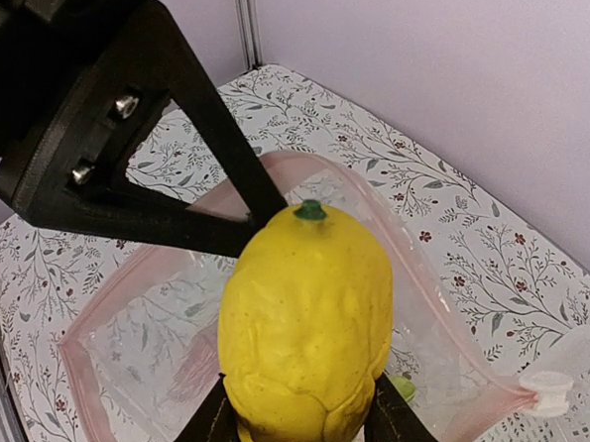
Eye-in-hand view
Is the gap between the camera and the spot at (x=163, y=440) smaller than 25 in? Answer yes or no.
Yes
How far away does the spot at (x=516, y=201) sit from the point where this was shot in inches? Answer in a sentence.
The camera is 17.1 in from the spot at (x=516, y=201).
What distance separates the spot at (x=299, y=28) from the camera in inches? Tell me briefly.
About 22.6 in from the camera.
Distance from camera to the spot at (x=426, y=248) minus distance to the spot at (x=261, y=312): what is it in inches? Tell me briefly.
Roughly 13.2 in farther from the camera.
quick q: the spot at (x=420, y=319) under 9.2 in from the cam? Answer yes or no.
No
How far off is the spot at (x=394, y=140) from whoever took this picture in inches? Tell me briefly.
Roughly 20.6 in from the viewpoint.
